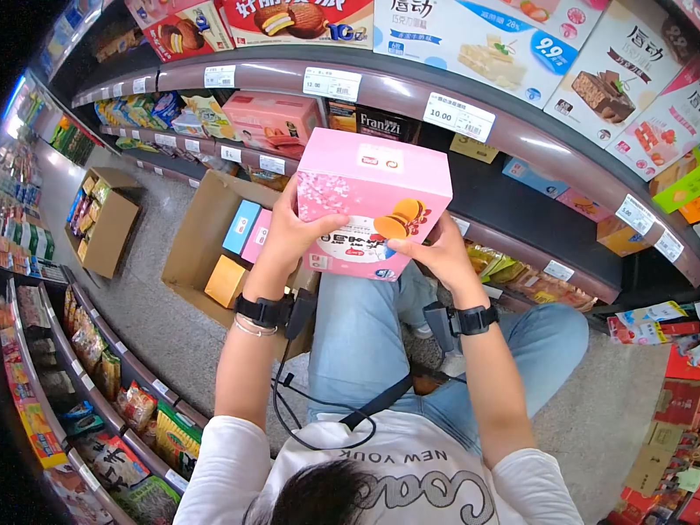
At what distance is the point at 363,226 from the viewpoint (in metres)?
0.318

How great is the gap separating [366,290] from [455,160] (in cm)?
36.9

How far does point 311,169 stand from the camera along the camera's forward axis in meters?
0.245

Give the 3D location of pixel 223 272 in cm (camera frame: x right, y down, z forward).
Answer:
(-37.2, 2.8, 73.0)

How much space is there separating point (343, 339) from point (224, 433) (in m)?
0.265

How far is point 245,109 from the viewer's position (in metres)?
0.461

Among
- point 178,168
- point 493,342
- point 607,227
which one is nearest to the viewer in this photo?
point 493,342

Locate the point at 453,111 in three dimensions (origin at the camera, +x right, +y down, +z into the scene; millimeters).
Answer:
(111, -171, 252)

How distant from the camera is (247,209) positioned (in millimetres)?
784

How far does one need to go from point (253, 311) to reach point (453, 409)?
0.419 metres

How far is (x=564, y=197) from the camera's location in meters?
0.490

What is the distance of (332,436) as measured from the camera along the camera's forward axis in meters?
0.329

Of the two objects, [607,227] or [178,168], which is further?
[178,168]

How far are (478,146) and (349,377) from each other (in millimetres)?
561

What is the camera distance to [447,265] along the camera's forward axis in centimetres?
32.4

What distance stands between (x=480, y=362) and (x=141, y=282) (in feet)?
4.398

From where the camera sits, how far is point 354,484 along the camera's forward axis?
20.7cm

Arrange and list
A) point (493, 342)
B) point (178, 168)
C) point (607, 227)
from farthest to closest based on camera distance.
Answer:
point (178, 168) → point (607, 227) → point (493, 342)

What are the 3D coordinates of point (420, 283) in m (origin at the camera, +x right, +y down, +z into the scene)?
(0.184, 0.055, 0.692)

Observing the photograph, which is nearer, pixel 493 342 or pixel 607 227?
pixel 493 342

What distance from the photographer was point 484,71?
230mm

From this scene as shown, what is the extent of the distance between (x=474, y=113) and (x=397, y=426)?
45.7 cm
